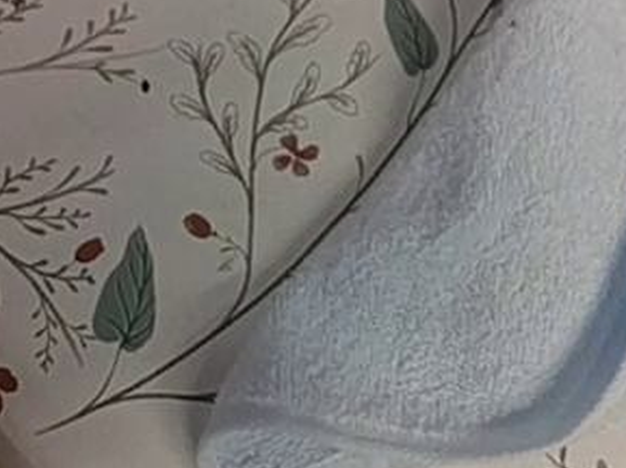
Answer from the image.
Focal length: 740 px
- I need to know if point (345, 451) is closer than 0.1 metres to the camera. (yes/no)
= No
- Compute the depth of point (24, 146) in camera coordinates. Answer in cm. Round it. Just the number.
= 20
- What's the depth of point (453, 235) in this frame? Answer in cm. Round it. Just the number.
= 20
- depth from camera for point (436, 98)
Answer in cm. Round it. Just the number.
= 21
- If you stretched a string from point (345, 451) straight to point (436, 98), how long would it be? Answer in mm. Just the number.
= 103
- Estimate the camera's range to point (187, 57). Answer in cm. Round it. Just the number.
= 20
